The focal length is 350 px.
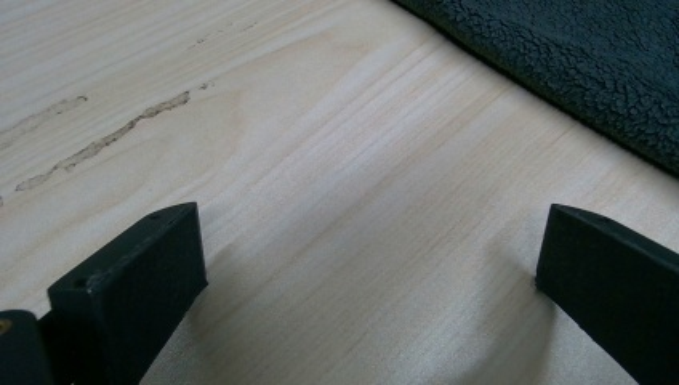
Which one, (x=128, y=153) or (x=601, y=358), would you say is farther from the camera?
(x=128, y=153)

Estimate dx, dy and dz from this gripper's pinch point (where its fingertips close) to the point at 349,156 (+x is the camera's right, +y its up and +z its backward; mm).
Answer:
(-6, 20, -2)

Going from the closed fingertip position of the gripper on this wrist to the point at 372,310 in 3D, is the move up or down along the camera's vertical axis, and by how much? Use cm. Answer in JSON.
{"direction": "down", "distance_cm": 2.4}

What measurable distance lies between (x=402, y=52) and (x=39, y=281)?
14.2 cm

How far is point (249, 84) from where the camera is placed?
13.0 centimetres

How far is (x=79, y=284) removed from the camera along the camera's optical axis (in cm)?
5.5

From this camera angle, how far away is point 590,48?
12.9cm

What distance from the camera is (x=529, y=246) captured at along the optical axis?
0.335ft

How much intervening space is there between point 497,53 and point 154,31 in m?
0.137

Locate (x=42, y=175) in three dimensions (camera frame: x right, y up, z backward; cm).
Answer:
(-9.7, 0.6, -11.2)

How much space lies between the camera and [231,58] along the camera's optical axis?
0.445ft

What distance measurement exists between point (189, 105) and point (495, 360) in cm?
12.6

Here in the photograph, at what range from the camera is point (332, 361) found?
0.088 metres

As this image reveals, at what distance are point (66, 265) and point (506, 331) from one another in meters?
0.124

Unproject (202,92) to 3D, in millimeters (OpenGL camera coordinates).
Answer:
(-51, 37, -128)

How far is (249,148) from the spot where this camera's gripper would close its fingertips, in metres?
0.046

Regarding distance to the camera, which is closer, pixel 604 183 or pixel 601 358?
pixel 601 358

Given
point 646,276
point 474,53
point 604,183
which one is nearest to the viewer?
point 646,276

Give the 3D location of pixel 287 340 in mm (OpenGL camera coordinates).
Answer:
(-14, -39, -91)

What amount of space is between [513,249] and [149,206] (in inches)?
4.36

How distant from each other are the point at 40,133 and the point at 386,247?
0.406 feet

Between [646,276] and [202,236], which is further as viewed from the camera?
[202,236]

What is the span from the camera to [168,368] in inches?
3.45

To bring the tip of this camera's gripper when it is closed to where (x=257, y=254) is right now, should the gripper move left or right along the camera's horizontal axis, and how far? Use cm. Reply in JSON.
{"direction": "left", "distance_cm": 3.4}

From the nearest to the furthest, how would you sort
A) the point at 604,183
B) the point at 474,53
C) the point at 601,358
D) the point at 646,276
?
the point at 646,276
the point at 601,358
the point at 604,183
the point at 474,53

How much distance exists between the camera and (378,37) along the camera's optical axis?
0.464 ft

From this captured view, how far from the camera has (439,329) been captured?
0.301ft
